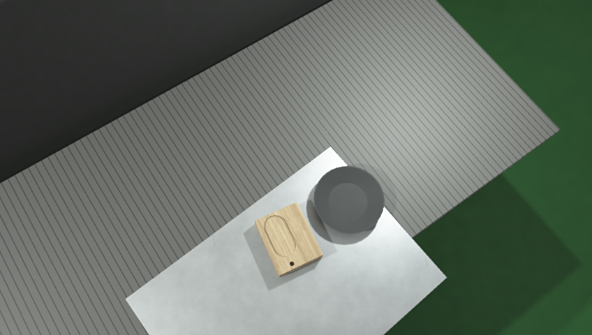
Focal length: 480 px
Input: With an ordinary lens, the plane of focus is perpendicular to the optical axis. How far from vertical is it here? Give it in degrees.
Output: 69
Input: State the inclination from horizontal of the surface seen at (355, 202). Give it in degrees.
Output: 0
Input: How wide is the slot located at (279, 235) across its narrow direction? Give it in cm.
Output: 5
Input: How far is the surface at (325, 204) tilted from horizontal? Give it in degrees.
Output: 28
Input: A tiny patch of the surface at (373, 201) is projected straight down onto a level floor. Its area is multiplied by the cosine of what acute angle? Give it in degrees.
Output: 32
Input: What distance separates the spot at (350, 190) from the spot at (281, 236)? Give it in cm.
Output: 19
